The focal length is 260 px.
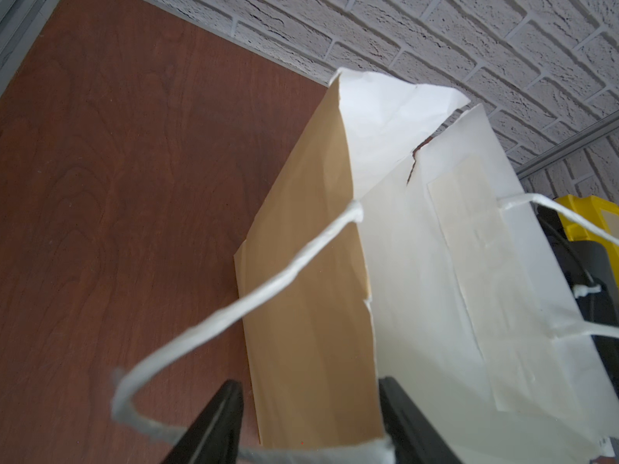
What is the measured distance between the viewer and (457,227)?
0.19 metres

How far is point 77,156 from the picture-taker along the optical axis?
0.30 meters

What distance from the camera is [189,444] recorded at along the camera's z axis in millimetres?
62

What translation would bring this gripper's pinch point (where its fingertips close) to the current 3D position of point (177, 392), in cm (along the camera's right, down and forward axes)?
(-13.6, 10.2, 17.0)

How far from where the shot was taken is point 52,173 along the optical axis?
0.29 meters

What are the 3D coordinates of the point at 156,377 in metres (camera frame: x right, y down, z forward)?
(-0.154, 0.137, 0.261)

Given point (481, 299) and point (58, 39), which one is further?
point (58, 39)

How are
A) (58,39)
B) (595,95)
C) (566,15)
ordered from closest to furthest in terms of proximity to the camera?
1. (58,39)
2. (566,15)
3. (595,95)

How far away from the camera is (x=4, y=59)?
30.5cm

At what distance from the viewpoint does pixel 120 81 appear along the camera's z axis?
35.8 centimetres

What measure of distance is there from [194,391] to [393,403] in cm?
26.4

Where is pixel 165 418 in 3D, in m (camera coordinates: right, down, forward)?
(-0.141, 0.171, 0.253)

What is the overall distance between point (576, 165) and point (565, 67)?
29.1 cm

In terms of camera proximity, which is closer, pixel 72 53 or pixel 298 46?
pixel 72 53

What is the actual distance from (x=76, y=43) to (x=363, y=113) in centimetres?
42.8

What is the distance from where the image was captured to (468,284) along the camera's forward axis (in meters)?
0.18

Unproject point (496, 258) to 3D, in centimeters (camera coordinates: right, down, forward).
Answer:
(12.1, 1.6, 16.7)

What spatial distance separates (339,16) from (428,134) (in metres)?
0.43

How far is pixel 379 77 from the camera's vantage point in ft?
0.44

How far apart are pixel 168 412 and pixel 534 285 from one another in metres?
0.32

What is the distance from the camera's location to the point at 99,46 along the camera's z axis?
14.29 inches

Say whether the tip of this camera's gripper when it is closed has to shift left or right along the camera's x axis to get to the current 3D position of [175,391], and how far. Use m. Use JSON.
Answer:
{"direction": "left", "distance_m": 0.137}

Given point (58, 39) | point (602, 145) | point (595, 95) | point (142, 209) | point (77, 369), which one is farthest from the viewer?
point (602, 145)

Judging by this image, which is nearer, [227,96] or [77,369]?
[77,369]

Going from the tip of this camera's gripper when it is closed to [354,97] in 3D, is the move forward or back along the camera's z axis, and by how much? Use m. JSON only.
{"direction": "forward", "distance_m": 0.045}

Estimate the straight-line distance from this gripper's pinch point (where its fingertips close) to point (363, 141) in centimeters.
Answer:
14.5

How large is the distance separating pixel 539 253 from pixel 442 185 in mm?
72
